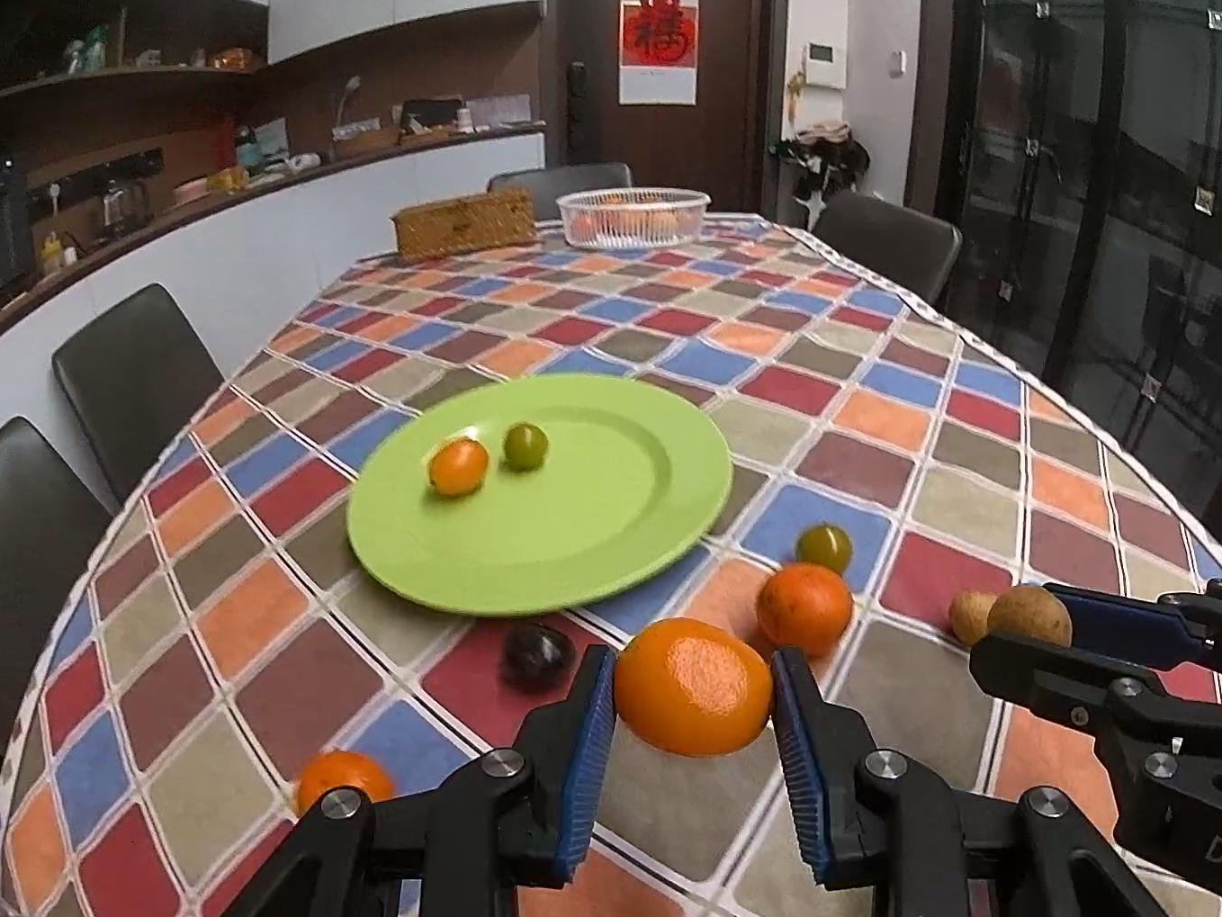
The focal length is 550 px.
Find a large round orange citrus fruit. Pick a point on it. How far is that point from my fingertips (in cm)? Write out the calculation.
Where the fingertips would meet: at (692, 665), depth ≈ 13.1 cm
Large round orange citrus fruit: at (693, 688), depth ≈ 10.6 cm
Forward = object depth − fingertip depth = 10.6 − 13.1 = -2.5 cm
Right of the fingertips ≈ 0.0 cm
Down from the fingertips ≈ -0.2 cm
Total distance = √(forward² + right² + down²) = √((-2.5)² + 0.0² + (-0.2)²) = 2.5 cm
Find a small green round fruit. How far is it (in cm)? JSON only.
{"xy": [525, 447], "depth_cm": 31.1}
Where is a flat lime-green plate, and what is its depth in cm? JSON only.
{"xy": [610, 540], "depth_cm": 27.1}
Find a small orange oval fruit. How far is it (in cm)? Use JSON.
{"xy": [459, 468], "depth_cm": 28.8}
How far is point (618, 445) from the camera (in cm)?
34.0
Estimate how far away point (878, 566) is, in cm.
27.4
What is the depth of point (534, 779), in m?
0.078
